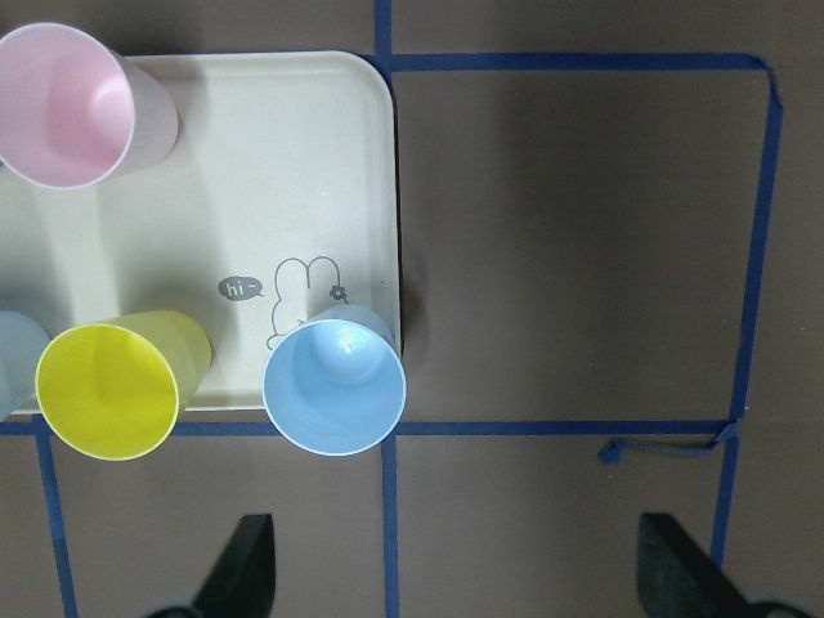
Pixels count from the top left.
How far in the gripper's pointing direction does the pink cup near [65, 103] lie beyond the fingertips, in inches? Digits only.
8
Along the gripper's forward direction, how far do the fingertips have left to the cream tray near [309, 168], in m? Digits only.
0.22
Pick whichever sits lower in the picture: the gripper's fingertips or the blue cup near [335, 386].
the gripper's fingertips
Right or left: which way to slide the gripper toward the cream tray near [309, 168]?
left
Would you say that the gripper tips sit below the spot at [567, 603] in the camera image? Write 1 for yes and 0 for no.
0
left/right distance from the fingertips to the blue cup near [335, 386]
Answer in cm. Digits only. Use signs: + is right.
-7
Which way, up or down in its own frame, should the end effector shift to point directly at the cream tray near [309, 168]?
up
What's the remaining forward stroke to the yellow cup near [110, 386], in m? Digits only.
0.20
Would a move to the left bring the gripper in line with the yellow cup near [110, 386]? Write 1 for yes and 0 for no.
1
